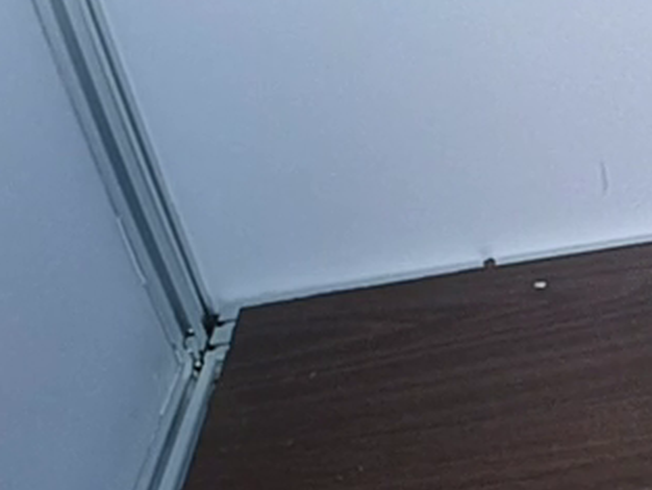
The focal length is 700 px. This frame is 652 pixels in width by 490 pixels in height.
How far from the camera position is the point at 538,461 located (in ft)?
0.976

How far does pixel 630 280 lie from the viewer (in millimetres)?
408

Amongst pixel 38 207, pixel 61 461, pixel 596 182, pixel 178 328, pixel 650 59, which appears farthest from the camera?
pixel 178 328

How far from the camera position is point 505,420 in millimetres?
329

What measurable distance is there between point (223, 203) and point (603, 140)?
0.874ft

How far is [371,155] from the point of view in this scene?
0.470 m

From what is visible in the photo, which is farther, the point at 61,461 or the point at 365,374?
the point at 365,374

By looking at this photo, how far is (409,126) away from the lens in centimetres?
45.9

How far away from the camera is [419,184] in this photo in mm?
476

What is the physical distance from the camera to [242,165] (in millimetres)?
481

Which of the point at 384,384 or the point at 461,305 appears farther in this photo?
the point at 461,305

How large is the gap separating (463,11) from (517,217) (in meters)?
0.148

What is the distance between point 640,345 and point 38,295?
0.327 m

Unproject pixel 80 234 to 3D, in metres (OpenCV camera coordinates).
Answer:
(-0.151, -0.008, 0.414)

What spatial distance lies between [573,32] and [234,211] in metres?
0.262

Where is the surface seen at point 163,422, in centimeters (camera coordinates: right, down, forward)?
(-9.9, 10.7, 41.0)

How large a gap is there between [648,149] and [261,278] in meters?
0.294

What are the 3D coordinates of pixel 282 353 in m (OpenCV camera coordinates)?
(-0.027, 0.067, 0.431)

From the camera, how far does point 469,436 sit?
1.065 ft

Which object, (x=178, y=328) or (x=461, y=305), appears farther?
(x=178, y=328)

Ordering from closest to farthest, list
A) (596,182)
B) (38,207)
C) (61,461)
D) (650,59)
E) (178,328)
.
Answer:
1. (61,461)
2. (38,207)
3. (650,59)
4. (596,182)
5. (178,328)

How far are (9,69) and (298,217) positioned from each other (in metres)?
0.221

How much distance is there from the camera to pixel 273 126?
0.467 m
